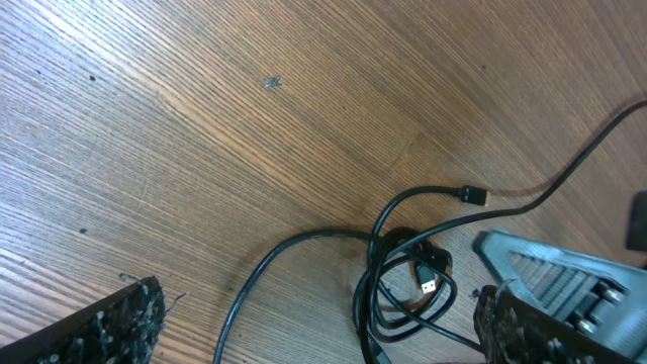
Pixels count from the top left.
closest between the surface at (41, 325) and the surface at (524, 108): the surface at (41, 325)
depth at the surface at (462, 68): 10.3 inches
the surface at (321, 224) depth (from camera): 10.0 inches
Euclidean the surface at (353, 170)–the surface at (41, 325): 9.1 inches
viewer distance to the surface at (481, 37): 10.3 inches
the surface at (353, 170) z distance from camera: 9.9 inches
